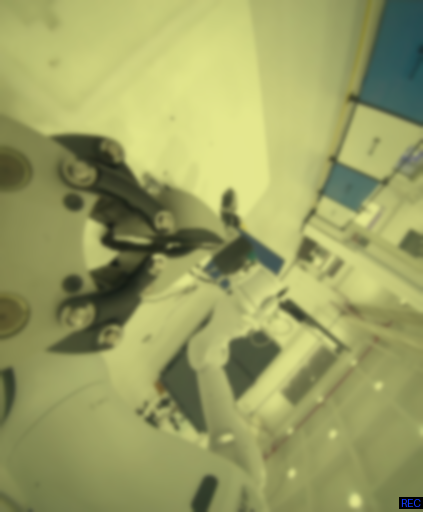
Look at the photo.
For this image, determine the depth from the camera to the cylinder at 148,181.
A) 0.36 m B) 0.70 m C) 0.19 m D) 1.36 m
A) 0.36 m

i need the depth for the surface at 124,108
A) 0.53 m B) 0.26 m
B) 0.26 m

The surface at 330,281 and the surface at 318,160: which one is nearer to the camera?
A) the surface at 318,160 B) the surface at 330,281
A) the surface at 318,160

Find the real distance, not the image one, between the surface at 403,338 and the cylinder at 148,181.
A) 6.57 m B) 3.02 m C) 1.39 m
A) 6.57 m

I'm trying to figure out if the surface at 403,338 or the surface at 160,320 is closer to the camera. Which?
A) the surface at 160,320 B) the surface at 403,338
A) the surface at 160,320

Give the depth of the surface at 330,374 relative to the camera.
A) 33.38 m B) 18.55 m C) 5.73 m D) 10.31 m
C) 5.73 m

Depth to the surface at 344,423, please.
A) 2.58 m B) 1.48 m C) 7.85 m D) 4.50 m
D) 4.50 m

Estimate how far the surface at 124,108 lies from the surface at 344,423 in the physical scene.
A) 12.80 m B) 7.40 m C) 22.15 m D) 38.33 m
B) 7.40 m

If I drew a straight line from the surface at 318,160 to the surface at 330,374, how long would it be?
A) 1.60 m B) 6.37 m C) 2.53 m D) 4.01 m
B) 6.37 m

